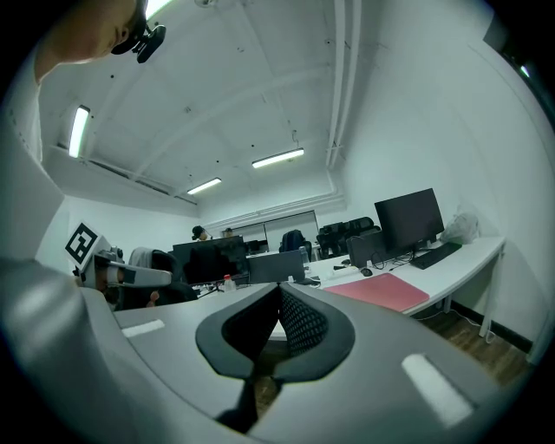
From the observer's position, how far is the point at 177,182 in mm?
3533

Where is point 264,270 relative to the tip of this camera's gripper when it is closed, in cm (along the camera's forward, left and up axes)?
(92.6, 11.8, -37.7)

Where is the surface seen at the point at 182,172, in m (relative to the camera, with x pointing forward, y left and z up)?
(3.154, 2.792, 1.358)

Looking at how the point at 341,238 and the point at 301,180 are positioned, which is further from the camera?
the point at 301,180

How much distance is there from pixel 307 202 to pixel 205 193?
380.0 cm

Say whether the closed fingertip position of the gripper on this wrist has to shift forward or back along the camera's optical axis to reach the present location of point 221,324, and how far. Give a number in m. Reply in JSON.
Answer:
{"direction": "back", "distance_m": 0.061}

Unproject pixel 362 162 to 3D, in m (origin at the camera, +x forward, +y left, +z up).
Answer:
(2.142, -1.585, 1.081)

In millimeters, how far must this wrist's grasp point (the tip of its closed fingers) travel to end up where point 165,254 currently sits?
662

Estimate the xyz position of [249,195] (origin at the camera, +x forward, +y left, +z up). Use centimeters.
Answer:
(415.4, 97.2, 76.7)

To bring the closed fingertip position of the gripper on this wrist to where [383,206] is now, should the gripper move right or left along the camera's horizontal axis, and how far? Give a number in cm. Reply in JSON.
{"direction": "right", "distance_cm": 72.4}

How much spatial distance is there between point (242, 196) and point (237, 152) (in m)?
1.553

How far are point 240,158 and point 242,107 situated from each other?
4.667 ft

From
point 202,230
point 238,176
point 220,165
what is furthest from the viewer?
point 238,176

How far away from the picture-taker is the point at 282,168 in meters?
3.909

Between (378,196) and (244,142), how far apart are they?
298.8 cm

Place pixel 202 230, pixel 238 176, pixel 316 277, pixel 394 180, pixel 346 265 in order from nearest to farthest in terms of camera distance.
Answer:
pixel 316 277 → pixel 346 265 → pixel 394 180 → pixel 202 230 → pixel 238 176

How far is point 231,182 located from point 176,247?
368.9 cm

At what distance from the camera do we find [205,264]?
0.937 metres

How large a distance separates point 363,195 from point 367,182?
35.1 cm

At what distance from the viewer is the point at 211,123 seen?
2058mm

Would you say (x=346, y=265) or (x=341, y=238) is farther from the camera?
(x=341, y=238)

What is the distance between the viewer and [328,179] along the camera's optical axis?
11.565 feet

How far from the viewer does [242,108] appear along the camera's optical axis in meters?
1.928

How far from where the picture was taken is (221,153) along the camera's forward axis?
2.907 metres

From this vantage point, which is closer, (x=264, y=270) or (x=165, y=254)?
(x=165, y=254)

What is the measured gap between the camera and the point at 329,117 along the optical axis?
2290mm

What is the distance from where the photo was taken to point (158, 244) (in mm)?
2841
